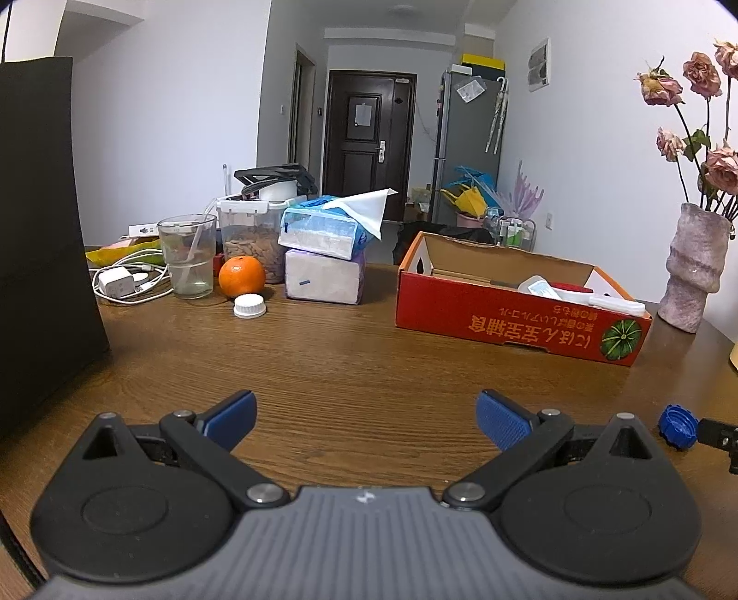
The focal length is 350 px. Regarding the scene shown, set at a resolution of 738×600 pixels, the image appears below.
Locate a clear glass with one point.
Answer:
[187,255]

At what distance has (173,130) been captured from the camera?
2318 millimetres

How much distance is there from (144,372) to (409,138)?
4.715 metres

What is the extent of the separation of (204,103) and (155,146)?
1.966 feet

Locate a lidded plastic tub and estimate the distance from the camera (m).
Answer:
(251, 240), 0.483 m

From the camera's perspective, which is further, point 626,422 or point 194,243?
point 194,243

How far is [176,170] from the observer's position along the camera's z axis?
2.470 meters

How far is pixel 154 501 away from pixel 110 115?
12.351ft

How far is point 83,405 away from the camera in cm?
22.8

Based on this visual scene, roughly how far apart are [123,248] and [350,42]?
15.371ft

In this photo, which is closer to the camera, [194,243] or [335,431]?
[335,431]

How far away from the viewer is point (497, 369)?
1.128ft

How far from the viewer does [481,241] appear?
60.99 inches

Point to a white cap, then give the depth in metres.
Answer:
(250, 305), 0.404 metres

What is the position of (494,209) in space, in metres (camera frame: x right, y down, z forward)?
(0.888, -0.687, 2.234)

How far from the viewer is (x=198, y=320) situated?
1.283ft

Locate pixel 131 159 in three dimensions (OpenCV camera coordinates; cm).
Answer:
(-217.0, -137.0, 242.0)

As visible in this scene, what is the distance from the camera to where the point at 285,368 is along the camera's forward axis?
323 millimetres

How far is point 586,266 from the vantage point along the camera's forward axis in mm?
524

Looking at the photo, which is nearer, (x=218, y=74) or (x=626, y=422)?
(x=626, y=422)
